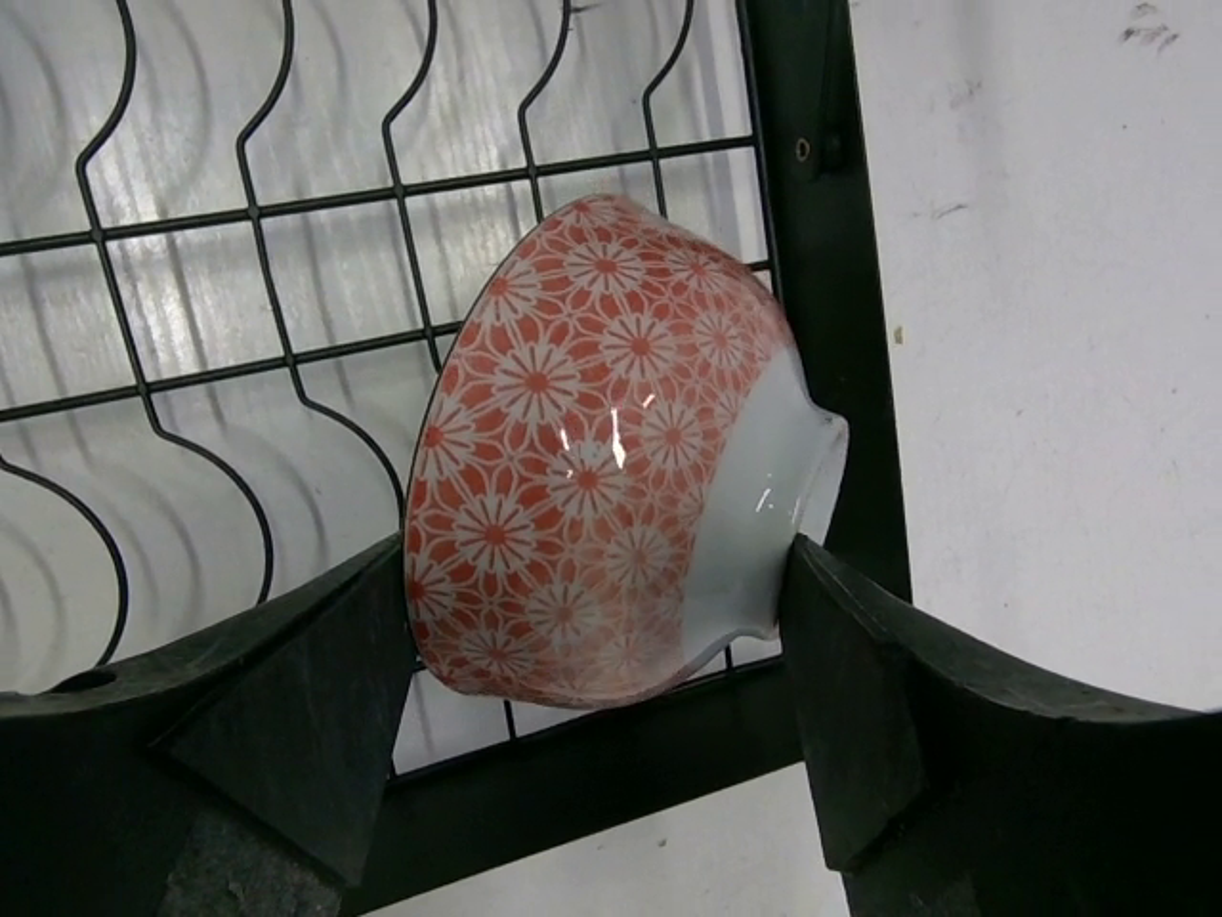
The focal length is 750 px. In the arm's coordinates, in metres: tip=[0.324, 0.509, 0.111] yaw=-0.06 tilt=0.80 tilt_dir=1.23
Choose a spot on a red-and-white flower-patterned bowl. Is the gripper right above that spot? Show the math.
Red-and-white flower-patterned bowl: at (625, 449)
Going straight down, the gripper lands at: (599, 547)
Error right in the picture ~ -0.001 m
Error up in the picture ~ 0.022 m
Picture right, in the arm's axes = (cos(yaw), sin(yaw)) = (cos(-0.06), sin(-0.06)) = (0.998, -0.060)
Picture up, in the arm's axes = (-sin(yaw), cos(yaw)) = (0.060, 0.998)
Move = error right * picture right + error up * picture up = -0.001 * (0.998, -0.060) + 0.022 * (0.060, 0.998) = (0.000, 0.022) m
Target = tip + move = (0.324, 0.509) + (0.000, 0.022) = (0.324, 0.531) m
Distance to move = sqrt(0.000**2 + 0.022**2) = 0.022 m
Lined up (within 0.02 m)? 0.022 >= 0.02, so no
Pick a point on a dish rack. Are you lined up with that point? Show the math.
Dish rack: at (287, 239)
Going straight down, the gripper lands at: (599, 547)
Error right in the picture ~ -0.068 m
Error up in the picture ~ 0.071 m
Picture right, in the arm's axes = (cos(yaw), sin(yaw)) = (cos(-0.06), sin(-0.06)) = (0.998, -0.060)
Picture up, in the arm's axes = (-sin(yaw), cos(yaw)) = (0.060, 0.998)
Move = error right * picture right + error up * picture up = -0.068 * (0.998, -0.060) + 0.071 * (0.060, 0.998) = (-0.064, 0.075) m
Target = tip + move = (0.324, 0.509) + (-0.064, 0.075) = (0.260, 0.584) m
Distance to move = sqrt((-0.064)**2 + 0.075**2) = 0.099 m
Lined up (within 0.02 m)? 0.099 >= 0.02, so no
